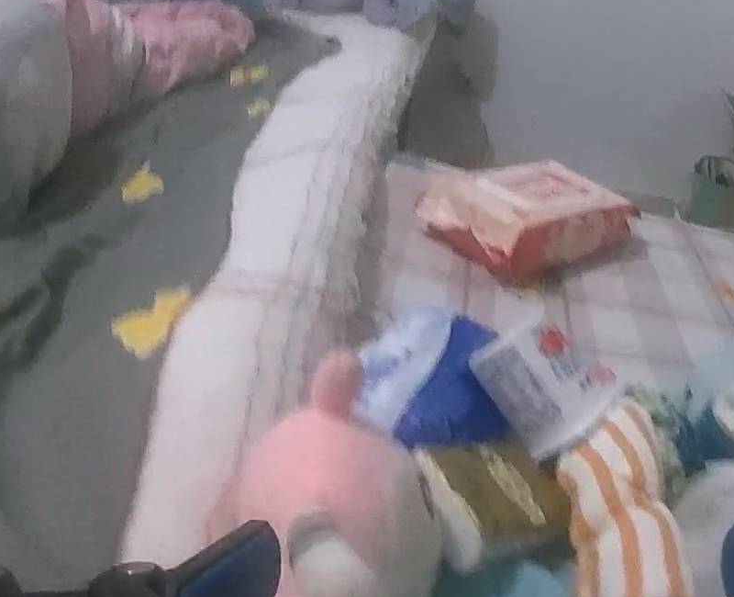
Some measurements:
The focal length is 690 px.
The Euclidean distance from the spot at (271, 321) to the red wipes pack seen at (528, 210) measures 28.0 cm.
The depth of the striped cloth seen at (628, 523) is 26.5 cm.
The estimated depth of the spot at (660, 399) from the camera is 37.3 cm.
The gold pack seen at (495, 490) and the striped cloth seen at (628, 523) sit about 6.0 cm from each other.
